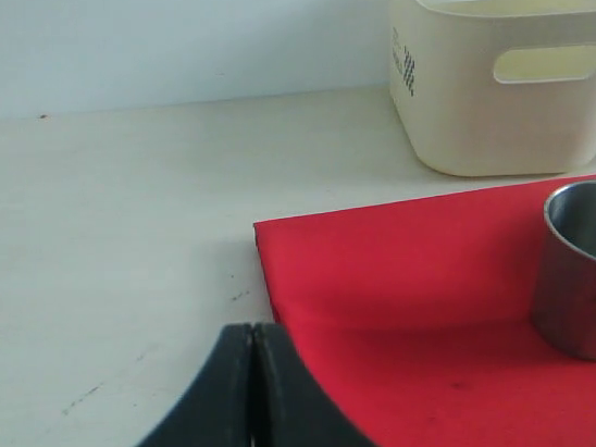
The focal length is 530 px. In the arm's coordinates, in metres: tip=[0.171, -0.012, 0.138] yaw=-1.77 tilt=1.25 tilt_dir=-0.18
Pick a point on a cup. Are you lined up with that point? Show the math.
Cup: pixel (565, 312)
Going straight down, the gripper lands: below the image
Gap right in the image ≈ 0.161 m
Gap up in the image ≈ 0.126 m
Image right, in the arm's axes = (cos(yaw), sin(yaw)) = (cos(-1.77), sin(-1.77)) = (-0.198, -0.980)
Image up, in the arm's axes = (-sin(yaw), cos(yaw)) = (0.980, -0.198)
Move = gap right * image right + gap up * image up = 0.161 * (-0.198, -0.980) + 0.126 * (0.980, -0.198) = (0.092, -0.183) m
New position = tip + move = (0.171, -0.012) + (0.092, -0.183) = (0.263, -0.195) m
Distance to move = sqrt(0.092^2 + (-0.183)^2) = 0.205 m
Lined up (within 0.02 m)? 0.205 >= 0.02, so no
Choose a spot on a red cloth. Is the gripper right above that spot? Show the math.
Red cloth: pixel (400, 299)
Going straight down, the gripper lands: below the image
Gap right in the image ≈ 0.084 m
Gap up in the image ≈ 0.166 m
Image right, in the arm's axes = (cos(yaw), sin(yaw)) = (cos(-1.77), sin(-1.77)) = (-0.198, -0.980)
Image up, in the arm's axes = (-sin(yaw), cos(yaw)) = (0.980, -0.198)
Move = gap right * image right + gap up * image up = 0.084 * (-0.198, -0.980) + 0.166 * (0.980, -0.198) = (0.146, -0.115) m
New position = tip + move = (0.171, -0.012) + (0.146, -0.115) = (0.317, -0.127) m
Distance to move = sqrt(0.146^2 + (-0.115)^2) = 0.186 m
Lined up (within 0.02 m)? 0.186 >= 0.02, so no
